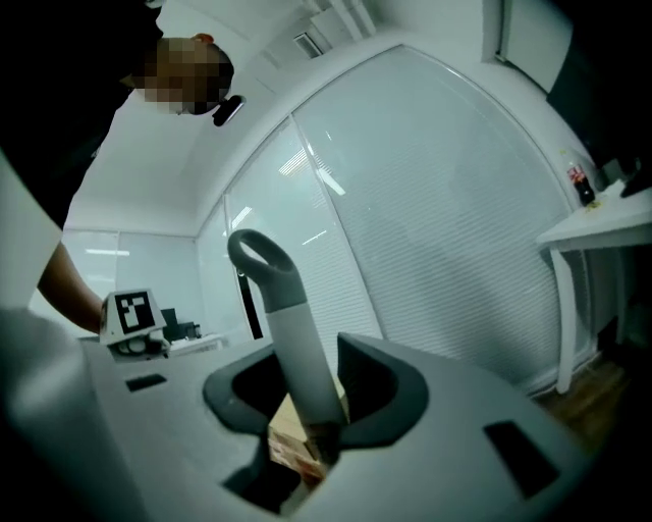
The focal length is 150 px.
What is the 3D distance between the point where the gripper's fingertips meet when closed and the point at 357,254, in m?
0.67

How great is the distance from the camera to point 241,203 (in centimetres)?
128.9

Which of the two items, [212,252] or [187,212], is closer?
[212,252]

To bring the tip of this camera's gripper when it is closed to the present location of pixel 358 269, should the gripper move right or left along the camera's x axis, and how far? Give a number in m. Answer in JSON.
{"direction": "right", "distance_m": 0.174}

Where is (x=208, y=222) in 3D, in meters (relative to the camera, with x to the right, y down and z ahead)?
(-1.520, -0.497, 1.721)

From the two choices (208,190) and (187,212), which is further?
(187,212)

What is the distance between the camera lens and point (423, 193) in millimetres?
580

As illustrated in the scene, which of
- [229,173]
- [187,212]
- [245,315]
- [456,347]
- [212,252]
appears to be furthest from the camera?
[187,212]

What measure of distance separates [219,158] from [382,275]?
242.8cm

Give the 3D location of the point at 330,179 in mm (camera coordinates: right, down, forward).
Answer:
(37, -459, 819)

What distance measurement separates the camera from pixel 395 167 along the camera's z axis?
634mm

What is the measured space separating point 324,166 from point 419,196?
56.0 centimetres

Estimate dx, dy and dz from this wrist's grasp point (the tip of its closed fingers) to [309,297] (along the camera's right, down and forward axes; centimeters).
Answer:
(-8.2, 16.6, 79.8)

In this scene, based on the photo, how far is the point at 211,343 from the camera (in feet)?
4.55

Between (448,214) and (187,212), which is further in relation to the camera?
(187,212)

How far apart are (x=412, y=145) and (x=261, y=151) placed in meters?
1.24

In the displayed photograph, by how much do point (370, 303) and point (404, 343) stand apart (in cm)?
25.8

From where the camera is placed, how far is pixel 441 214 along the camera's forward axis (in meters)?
0.55

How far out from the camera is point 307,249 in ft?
2.96

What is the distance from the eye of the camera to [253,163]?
1.23 meters

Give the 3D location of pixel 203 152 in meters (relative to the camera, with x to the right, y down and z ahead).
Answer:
(-1.837, -1.647, 1.694)

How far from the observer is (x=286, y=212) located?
990 mm

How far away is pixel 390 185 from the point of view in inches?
25.76

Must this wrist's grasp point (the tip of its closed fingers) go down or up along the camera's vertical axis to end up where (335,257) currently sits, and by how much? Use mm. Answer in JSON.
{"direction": "up", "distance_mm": 69}

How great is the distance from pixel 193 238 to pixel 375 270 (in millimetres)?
2635

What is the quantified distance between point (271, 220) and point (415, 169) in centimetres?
94.0

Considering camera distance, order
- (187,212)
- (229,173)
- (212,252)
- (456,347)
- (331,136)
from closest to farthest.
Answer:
(456,347) → (331,136) → (229,173) → (212,252) → (187,212)
